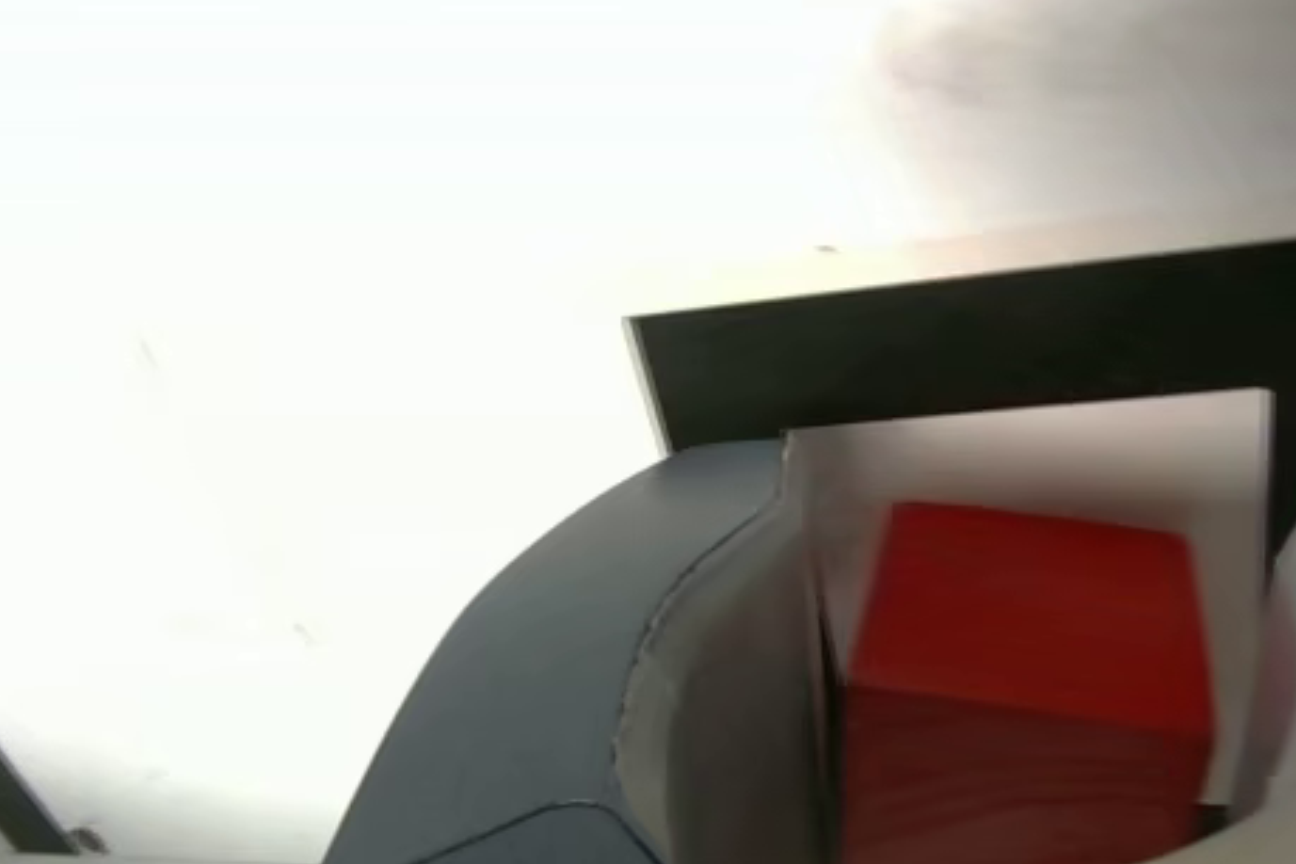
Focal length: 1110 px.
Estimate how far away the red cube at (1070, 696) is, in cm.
12.0
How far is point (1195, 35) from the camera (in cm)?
11.5
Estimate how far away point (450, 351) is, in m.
0.155
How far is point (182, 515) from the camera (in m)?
0.183
